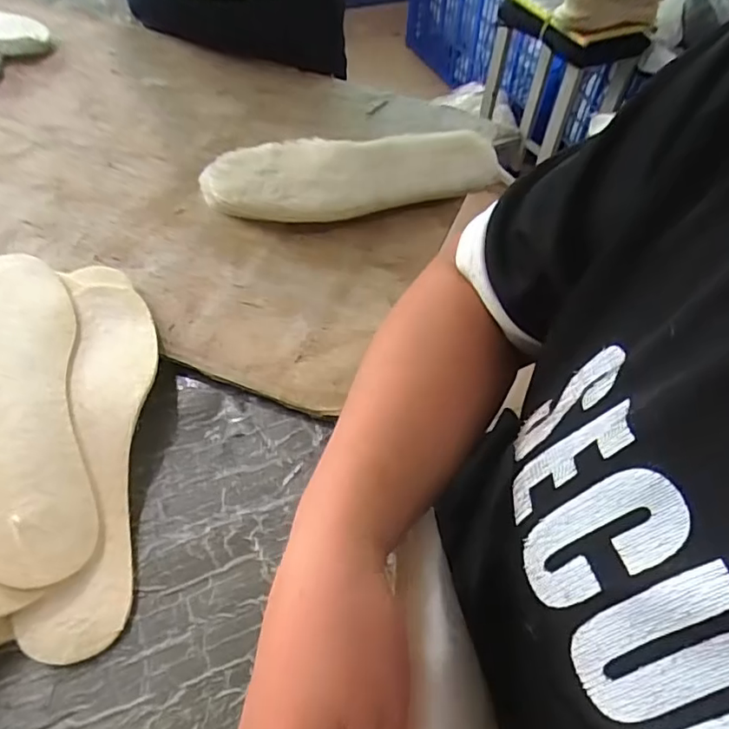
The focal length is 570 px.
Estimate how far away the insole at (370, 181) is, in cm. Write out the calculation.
Endpoints: (200, 187), (506, 172)
Real size ≈ 30.6 cm
Size in the image = sqrt((506 - 200)^2 + (187 - 172)^2) = 306 px
Distance = focal length * real size / size in the image = 570 * 30.6 / 306 = 57.0 cm
